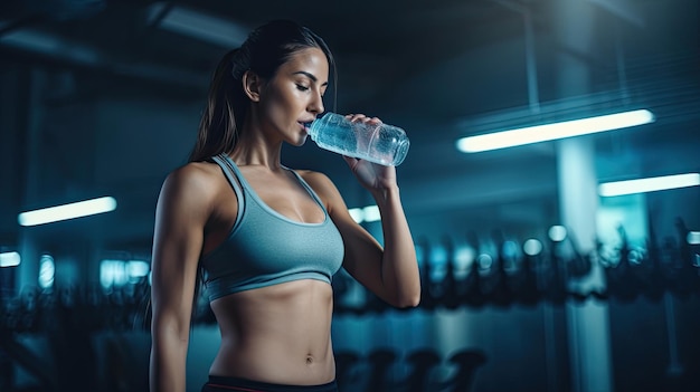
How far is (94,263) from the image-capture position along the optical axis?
261 cm

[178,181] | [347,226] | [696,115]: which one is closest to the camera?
[178,181]

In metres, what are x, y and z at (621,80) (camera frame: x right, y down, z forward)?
(0.76, -0.32, 2.05)

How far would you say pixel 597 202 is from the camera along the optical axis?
2.01 metres

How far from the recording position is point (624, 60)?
2.07 m

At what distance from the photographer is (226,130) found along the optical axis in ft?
3.60

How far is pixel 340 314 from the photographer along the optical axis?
232cm

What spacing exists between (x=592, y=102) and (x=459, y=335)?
0.78 metres

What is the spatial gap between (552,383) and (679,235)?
532mm

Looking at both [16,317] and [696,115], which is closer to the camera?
[696,115]

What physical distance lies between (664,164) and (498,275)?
55 cm

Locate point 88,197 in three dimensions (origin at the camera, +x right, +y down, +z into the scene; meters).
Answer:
(-0.95, 0.00, 2.66)

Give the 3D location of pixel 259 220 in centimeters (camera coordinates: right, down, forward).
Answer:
(-12, 3, 96)

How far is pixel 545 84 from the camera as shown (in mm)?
2180

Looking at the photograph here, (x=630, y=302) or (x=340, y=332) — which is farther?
(x=340, y=332)

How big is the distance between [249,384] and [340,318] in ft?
4.59

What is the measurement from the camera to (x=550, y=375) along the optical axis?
2.04 m

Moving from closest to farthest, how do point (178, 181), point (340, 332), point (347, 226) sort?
point (178, 181)
point (347, 226)
point (340, 332)

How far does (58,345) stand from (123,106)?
885 millimetres

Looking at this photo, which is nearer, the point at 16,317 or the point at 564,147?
the point at 564,147

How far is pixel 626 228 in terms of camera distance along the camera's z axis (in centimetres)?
196

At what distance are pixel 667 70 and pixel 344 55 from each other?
1.03 m

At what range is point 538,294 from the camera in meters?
2.07
